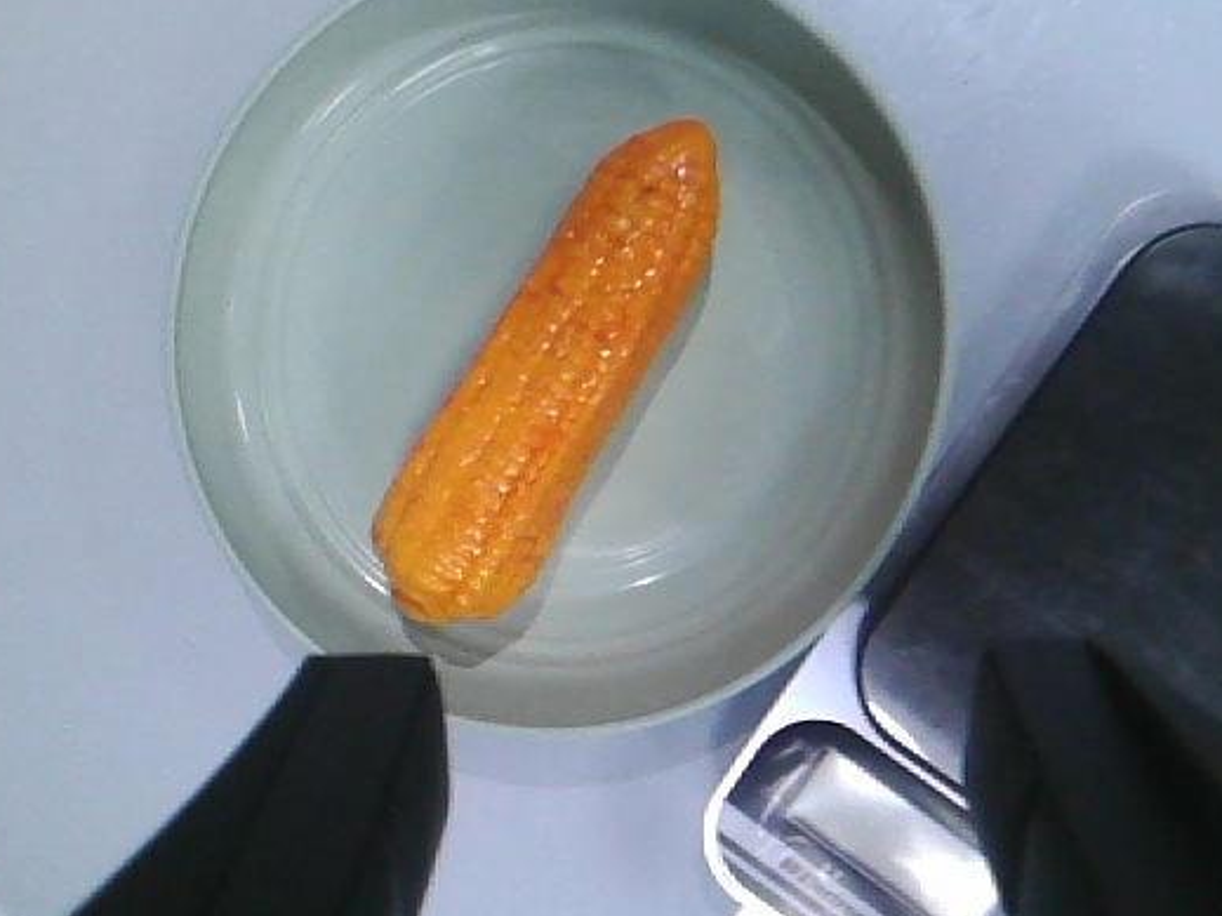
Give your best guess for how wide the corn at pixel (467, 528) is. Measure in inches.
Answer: 1.4 in
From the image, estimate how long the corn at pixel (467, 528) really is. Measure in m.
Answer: 0.135 m
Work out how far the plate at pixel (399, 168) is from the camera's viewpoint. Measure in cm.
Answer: 30.9 cm
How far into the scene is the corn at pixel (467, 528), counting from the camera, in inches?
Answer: 10.6 in
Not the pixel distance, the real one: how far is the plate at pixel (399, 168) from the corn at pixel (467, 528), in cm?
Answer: 10.3 cm
